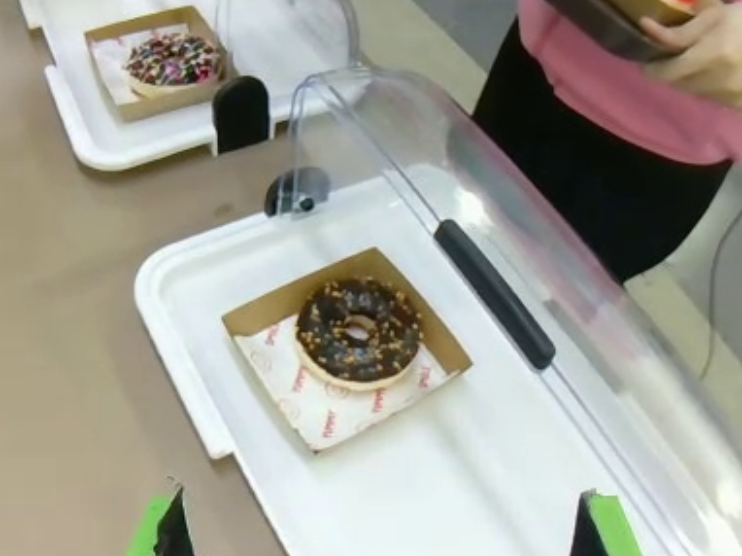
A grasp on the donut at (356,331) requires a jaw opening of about 3.6 inches.
